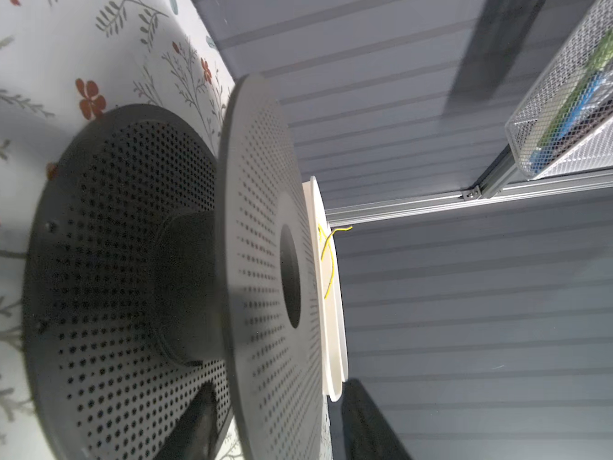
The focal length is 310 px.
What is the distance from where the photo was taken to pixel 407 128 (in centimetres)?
53.8

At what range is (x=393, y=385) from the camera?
0.777m

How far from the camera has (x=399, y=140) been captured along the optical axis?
570mm

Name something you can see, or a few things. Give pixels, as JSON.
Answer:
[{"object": "top flange", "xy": [257, 257]}, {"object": "yellow wire", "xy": [324, 249]}]

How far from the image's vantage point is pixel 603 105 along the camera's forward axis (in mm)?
309

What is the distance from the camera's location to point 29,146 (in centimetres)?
9.4

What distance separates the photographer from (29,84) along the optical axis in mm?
96

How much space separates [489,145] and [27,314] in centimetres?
70.9

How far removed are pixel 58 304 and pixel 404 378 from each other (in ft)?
2.661

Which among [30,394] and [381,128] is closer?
[30,394]

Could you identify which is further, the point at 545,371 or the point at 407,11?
the point at 545,371

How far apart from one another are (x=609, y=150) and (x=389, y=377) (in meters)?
0.602

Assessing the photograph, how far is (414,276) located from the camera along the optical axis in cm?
82.8

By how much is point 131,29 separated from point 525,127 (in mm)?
469

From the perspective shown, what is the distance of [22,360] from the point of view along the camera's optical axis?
0.282 feet

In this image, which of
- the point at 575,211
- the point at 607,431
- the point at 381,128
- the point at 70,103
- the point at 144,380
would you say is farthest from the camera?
the point at 575,211

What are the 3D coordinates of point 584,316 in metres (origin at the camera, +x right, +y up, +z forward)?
(0.617, -0.178, 0.752)

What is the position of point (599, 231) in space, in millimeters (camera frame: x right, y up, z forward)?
(682, -2, 788)
